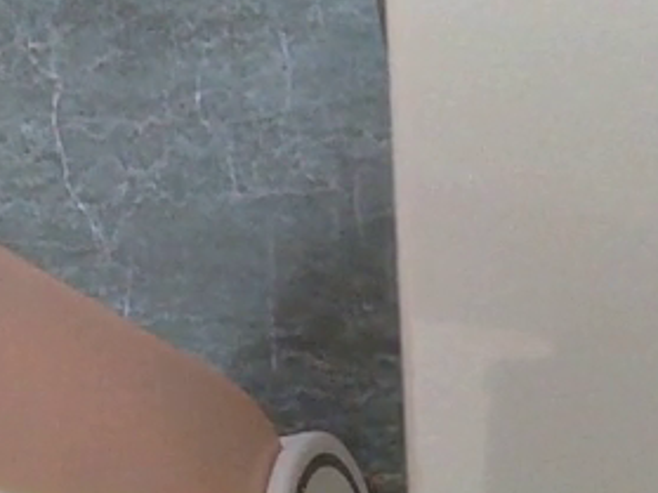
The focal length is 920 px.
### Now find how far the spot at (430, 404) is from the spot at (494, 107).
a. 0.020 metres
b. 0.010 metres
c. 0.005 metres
a

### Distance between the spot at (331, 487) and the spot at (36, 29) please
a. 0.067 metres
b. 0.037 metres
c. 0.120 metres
a

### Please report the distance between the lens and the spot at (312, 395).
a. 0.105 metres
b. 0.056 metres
a

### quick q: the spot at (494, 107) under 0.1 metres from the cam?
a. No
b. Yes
b

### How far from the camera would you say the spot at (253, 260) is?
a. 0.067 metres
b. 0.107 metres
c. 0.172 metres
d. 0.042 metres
b

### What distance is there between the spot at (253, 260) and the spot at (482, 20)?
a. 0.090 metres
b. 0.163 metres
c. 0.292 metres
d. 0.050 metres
d

